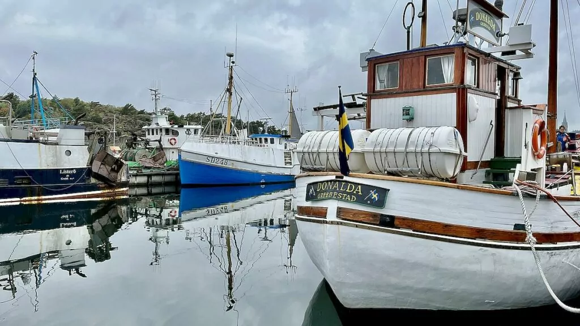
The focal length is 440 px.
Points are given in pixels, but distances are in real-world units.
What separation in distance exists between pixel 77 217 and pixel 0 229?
3.46 m

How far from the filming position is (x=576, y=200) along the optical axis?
301 inches

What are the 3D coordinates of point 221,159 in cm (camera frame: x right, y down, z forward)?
(-516, -24, 3331)

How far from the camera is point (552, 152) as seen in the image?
1227 cm

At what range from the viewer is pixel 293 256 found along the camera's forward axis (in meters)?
12.8

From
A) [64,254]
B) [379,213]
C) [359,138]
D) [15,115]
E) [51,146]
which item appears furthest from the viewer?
[15,115]

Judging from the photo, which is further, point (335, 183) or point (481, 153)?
point (481, 153)

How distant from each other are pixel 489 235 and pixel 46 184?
957 inches

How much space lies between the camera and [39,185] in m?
24.2

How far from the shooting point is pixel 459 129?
8.15 m

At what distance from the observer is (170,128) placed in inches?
1594

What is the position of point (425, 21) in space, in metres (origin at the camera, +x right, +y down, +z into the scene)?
(3.23, -3.38, 10.54)

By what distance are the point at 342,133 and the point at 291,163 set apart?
107 ft

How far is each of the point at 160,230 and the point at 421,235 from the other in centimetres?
1248

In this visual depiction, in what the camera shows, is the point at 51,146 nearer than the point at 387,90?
No

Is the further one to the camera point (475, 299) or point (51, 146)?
point (51, 146)

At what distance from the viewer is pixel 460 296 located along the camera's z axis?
22.7 ft

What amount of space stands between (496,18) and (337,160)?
4.79 m

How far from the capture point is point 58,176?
81.8 feet

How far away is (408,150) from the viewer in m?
7.09

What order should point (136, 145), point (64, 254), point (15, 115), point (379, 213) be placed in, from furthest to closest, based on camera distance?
point (15, 115), point (136, 145), point (64, 254), point (379, 213)

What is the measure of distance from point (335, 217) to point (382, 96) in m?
3.33

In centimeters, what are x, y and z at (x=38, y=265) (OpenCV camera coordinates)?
(-662, 270, 1157)
